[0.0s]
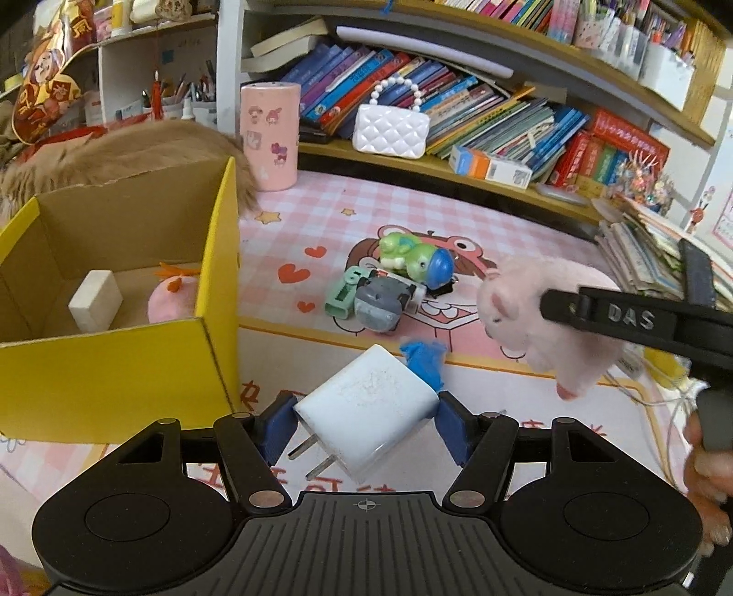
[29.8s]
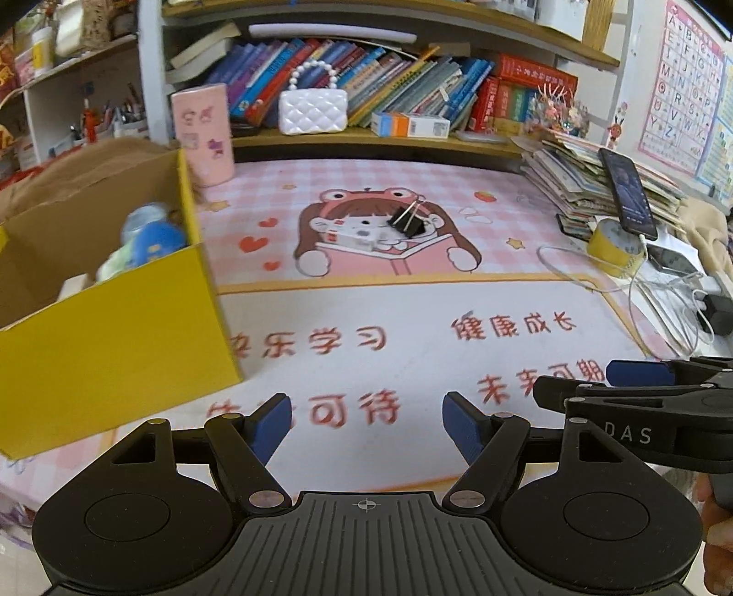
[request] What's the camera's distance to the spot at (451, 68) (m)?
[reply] 0.533
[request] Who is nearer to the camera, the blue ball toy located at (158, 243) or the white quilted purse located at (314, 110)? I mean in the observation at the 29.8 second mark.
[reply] blue ball toy
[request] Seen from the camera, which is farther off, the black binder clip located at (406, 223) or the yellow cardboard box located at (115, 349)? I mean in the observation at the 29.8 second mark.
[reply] black binder clip
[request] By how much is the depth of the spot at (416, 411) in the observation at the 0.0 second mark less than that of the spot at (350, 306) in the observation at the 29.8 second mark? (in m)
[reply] 0.166
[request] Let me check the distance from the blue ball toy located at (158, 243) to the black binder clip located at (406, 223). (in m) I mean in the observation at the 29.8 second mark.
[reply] 0.292
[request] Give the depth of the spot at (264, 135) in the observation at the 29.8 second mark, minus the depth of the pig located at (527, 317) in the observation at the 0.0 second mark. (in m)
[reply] 0.360
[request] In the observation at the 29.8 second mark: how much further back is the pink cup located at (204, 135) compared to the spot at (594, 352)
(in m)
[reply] 0.136
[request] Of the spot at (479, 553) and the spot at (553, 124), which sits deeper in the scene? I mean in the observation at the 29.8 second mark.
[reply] spot at (553, 124)
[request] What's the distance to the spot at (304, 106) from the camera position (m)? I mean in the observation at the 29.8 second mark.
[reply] 0.512
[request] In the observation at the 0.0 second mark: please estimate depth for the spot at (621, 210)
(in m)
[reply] 0.474
